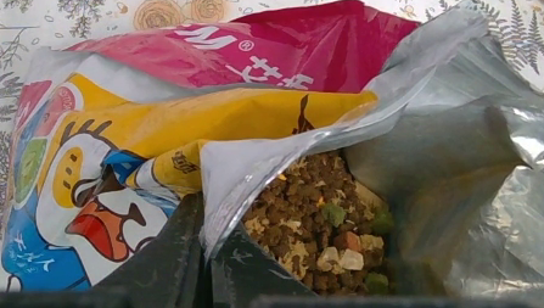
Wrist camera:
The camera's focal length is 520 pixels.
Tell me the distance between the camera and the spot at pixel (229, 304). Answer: Approx. 2.9 inches
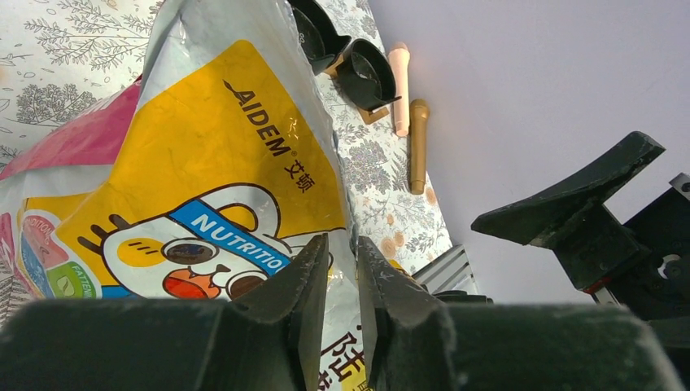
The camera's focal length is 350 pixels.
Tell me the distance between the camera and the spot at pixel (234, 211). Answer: Approx. 6.7 inches
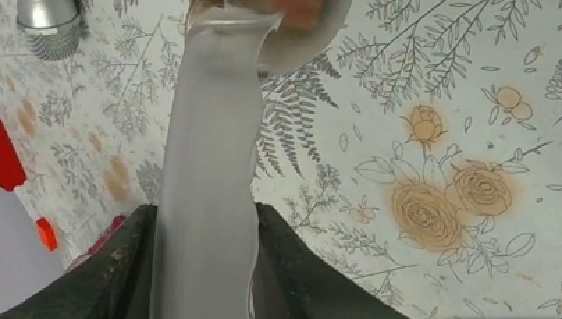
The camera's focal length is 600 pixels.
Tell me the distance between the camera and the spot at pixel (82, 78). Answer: Approx. 20.6 inches
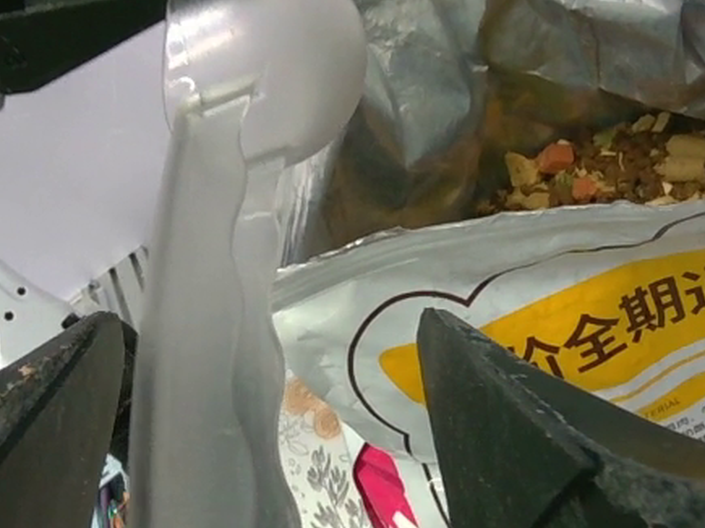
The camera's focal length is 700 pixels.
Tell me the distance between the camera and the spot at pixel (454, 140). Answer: Approx. 13.0 inches
